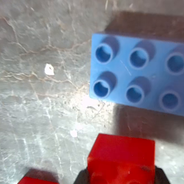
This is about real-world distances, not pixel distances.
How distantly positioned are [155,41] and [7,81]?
107 mm

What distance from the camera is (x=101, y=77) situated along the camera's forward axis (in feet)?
0.306

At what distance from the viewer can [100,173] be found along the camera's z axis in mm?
93

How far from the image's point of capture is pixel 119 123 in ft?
0.401

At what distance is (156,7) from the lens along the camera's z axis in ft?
0.303

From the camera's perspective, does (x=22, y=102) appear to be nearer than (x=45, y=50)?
No

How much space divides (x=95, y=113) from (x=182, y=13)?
0.076 m

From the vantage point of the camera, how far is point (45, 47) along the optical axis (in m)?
0.123

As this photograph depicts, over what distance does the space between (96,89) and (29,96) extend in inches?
2.48

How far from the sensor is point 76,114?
0.131 meters

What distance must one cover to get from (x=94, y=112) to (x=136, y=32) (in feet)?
0.177

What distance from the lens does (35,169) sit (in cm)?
16.1

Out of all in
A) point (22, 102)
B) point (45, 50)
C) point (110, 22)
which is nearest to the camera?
point (110, 22)

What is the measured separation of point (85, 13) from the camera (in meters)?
0.107

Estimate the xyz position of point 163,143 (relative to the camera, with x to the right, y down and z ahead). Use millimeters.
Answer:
(44, 30, 116)

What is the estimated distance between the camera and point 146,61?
3.17 inches

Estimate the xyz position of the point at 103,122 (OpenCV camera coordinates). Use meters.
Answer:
(0.008, 0.018, 0.126)

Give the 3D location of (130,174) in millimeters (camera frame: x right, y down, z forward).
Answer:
(18, 35, 88)

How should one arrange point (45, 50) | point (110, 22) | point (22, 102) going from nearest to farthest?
point (110, 22)
point (45, 50)
point (22, 102)

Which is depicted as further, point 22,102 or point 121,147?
point 22,102

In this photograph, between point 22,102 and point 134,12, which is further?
point 22,102

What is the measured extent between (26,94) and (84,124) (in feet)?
0.151

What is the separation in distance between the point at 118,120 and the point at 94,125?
1.7 centimetres
